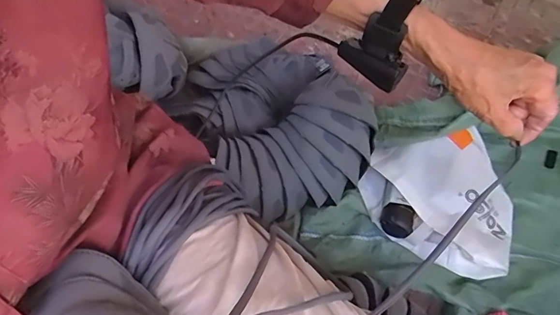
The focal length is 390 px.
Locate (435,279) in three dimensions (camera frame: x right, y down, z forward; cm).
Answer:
(27.2, 21.4, 68.2)

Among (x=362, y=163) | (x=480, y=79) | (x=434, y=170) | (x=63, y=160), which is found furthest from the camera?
(x=434, y=170)

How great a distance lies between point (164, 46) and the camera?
0.598 m

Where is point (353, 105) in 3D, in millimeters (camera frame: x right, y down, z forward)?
(124, -89, 656)

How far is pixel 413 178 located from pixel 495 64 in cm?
44.7

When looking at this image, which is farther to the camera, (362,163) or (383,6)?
(362,163)

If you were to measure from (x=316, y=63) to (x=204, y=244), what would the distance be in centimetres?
54.5

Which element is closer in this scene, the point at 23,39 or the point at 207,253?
the point at 23,39

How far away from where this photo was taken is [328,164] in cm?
67.9

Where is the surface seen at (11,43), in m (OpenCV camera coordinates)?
(-0.130, -0.055, 0.188)

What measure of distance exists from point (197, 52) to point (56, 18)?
27.73 inches

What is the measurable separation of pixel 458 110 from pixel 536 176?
256 millimetres

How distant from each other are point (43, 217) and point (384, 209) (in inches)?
25.60

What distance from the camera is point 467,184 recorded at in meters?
0.748

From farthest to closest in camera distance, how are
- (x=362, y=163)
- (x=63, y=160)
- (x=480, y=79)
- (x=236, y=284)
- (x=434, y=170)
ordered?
(x=434, y=170) > (x=362, y=163) > (x=480, y=79) > (x=236, y=284) > (x=63, y=160)

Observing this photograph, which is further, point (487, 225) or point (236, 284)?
point (487, 225)

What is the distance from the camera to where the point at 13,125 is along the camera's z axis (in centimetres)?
19.8

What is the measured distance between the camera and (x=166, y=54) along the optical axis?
0.596 meters

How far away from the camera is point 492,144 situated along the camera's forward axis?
87.3 centimetres

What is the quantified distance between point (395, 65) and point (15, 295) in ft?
1.161

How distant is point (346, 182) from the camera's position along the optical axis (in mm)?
700

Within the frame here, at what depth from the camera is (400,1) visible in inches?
13.41

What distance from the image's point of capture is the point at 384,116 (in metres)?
0.808
